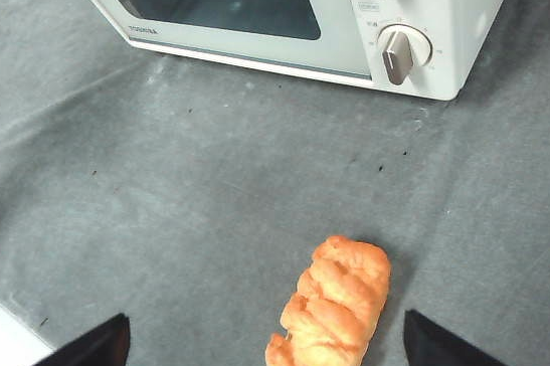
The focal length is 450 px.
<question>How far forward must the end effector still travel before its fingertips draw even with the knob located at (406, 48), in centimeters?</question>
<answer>Roughly 20.5 cm.</answer>
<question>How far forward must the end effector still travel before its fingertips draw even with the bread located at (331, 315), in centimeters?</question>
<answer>Roughly 13.9 cm.</answer>
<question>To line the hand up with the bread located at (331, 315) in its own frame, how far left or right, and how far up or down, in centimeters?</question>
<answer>Move 4.0 cm right and 8.8 cm down.</answer>
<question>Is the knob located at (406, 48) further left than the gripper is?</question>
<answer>no</answer>
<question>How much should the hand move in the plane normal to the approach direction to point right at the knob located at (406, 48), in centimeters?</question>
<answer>The gripper should go 8.9 cm right and 6.8 cm up.</answer>
